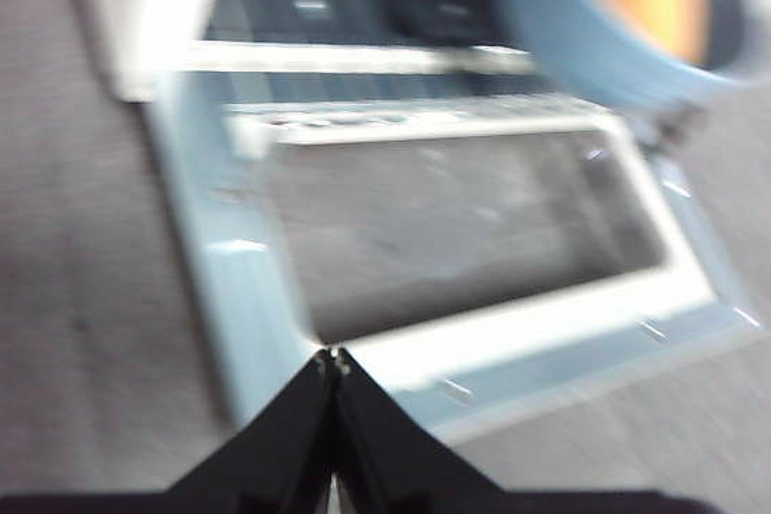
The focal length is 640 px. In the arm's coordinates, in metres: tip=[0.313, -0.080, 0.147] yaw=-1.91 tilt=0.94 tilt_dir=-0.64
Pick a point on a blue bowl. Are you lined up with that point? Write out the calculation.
Blue bowl: pixel (582, 44)
Spot straight below the gripper: (192, 497)
Error right in the image ≈ 0.132 m
Error up in the image ≈ 0.180 m
Image right, in the arm's axes = (cos(yaw), sin(yaw)) = (cos(-1.91), sin(-1.91)) = (-0.333, -0.943)
Image up, in the arm's axes = (-sin(yaw), cos(yaw)) = (0.943, -0.333)
Move = error right × image right + error up × image up = 0.132 × (-0.333, -0.943) + 0.180 × (0.943, -0.333) = (0.126, -0.184) m
New position = tip + move = (0.313, -0.080) + (0.126, -0.184) = (0.439, -0.264) m
Distance to move = √(0.126² + (-0.184)²) = 0.223 m
Lined up (within 0.02 m)? 0.223 ≥ 0.02, so no
